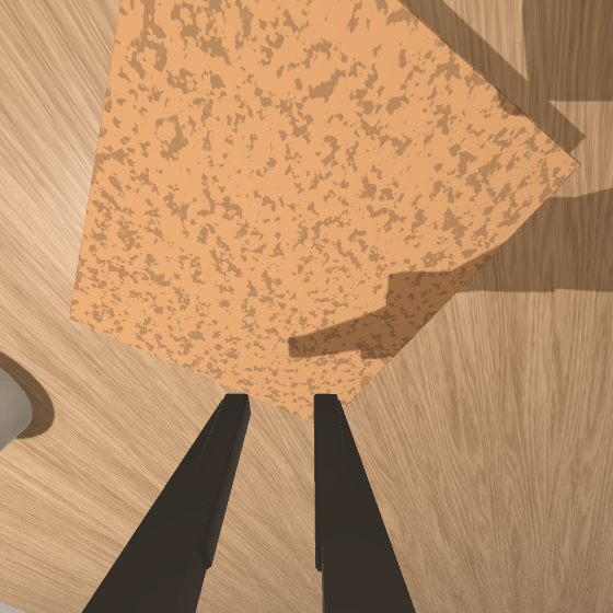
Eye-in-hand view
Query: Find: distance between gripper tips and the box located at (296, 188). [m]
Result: 0.069 m
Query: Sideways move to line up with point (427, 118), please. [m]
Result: 0.040 m to the right
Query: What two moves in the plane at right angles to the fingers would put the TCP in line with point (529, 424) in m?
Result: 0.173 m to the right / 0.097 m down
